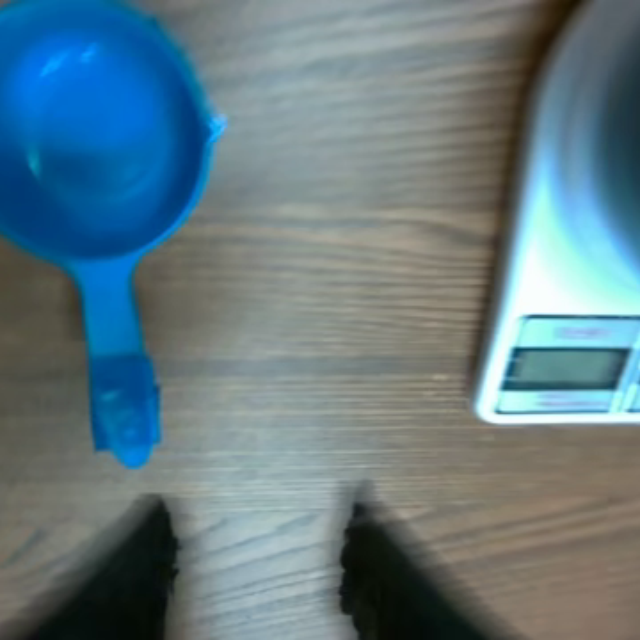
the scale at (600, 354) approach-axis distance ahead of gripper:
175 mm
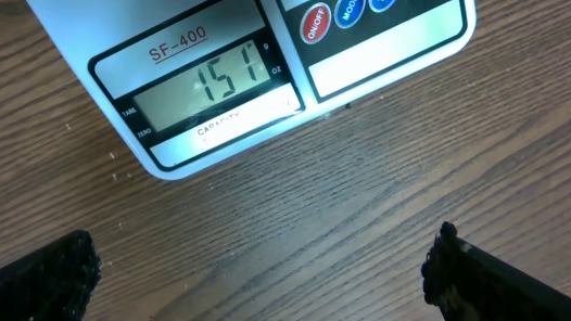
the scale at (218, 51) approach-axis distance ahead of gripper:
62 mm
